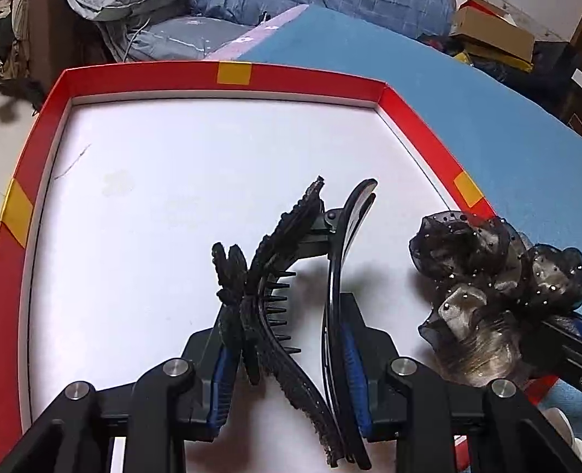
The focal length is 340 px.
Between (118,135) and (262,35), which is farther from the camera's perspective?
(262,35)

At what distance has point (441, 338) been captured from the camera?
0.123 meters

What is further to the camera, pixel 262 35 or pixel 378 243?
pixel 262 35

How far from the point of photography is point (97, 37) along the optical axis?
44.53 inches

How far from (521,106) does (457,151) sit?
384 mm

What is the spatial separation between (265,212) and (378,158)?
10.8cm

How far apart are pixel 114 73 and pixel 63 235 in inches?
4.92

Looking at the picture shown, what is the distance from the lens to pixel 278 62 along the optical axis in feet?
1.021

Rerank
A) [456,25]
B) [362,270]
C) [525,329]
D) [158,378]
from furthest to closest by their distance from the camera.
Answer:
1. [456,25]
2. [362,270]
3. [525,329]
4. [158,378]

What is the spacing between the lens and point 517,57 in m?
1.002

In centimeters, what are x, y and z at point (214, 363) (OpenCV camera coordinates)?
(-2.0, 3.3, 8.1)

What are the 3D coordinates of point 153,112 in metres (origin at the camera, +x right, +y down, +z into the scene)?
(-0.093, -0.082, 0.201)

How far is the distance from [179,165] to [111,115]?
0.070m

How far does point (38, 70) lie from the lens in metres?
1.154

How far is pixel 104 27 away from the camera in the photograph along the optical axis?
1055mm

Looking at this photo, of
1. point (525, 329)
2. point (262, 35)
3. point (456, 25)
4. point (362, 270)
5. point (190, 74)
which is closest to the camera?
point (525, 329)

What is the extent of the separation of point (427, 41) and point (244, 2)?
34.95 inches

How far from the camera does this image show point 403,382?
7.4 centimetres

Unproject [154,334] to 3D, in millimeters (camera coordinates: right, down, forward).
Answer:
(-53, 39, 120)

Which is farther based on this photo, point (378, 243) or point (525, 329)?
point (378, 243)

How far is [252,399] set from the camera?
11.6 cm

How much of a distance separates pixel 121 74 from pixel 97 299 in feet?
0.517

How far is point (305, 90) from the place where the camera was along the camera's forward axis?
0.251 m
